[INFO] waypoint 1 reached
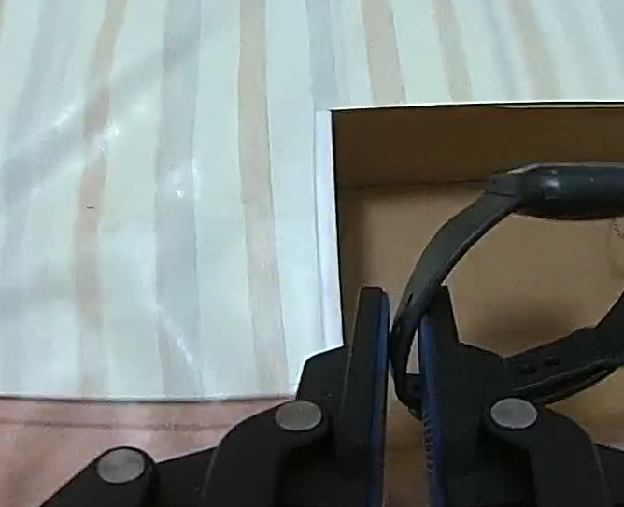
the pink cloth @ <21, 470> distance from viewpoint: 22.0 cm
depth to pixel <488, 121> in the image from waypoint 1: 19.8 cm
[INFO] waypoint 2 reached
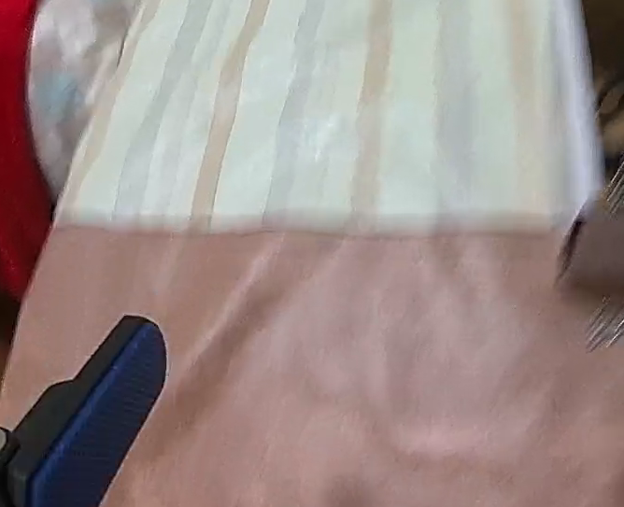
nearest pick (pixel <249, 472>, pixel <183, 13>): pixel <249, 472>
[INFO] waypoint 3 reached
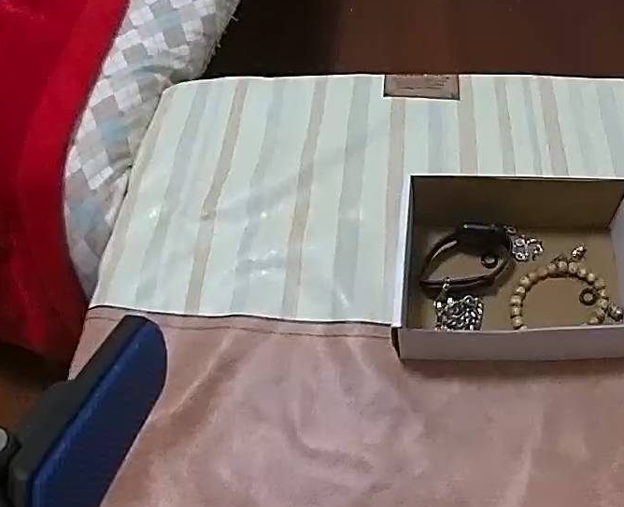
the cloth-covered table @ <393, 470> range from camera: 37.9 cm
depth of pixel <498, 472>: 36.4 cm
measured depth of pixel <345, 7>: 127.9 cm
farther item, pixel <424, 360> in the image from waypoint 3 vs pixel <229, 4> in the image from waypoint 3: pixel <229, 4> in the image from waypoint 3
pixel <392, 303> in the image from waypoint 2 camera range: 24.1 cm
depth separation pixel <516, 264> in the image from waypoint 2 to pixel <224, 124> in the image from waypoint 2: 6.9 cm
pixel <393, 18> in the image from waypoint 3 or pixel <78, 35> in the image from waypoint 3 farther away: pixel <393, 18> in the image from waypoint 3
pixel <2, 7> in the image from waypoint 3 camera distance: 64.4 cm
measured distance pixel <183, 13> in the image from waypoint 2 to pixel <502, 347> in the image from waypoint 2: 28.7 cm
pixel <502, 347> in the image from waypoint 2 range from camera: 22.1 cm
